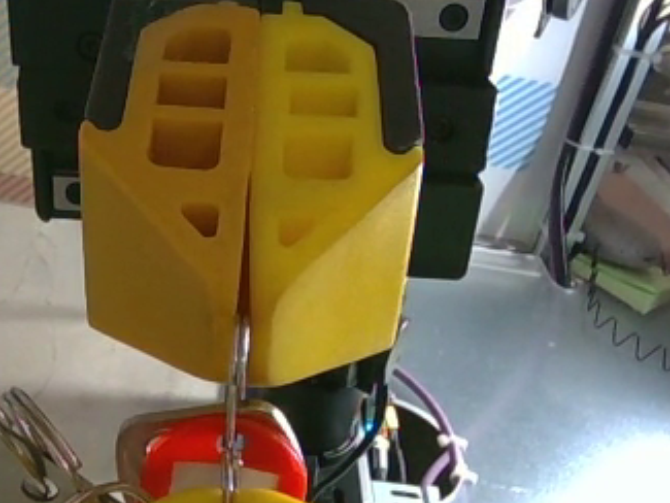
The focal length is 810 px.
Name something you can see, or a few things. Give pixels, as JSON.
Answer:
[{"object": "thin metal strand", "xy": [233, 384]}]

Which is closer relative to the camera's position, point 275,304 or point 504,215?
point 275,304

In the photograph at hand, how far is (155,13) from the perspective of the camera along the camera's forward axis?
0.433 feet

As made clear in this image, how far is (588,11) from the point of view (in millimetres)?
715

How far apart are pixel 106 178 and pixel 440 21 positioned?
3.58 inches

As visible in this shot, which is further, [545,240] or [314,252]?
[545,240]

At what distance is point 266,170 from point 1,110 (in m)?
0.70

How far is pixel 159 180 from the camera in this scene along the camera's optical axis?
0.349 ft

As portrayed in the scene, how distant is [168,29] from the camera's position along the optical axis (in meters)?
0.13

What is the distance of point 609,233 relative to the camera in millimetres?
796

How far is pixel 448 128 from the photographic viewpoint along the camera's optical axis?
6.86 inches

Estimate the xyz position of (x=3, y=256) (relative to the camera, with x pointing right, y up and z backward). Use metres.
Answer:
(-0.264, -0.004, -0.618)

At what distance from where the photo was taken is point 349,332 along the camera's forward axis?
0.11 m

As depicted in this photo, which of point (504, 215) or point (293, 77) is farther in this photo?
point (504, 215)

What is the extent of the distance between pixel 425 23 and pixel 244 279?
0.09 meters

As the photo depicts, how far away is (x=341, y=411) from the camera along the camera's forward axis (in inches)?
18.52

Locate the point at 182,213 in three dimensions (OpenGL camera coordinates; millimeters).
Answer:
(-20, 5, -104)

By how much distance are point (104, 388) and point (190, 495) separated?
0.46m
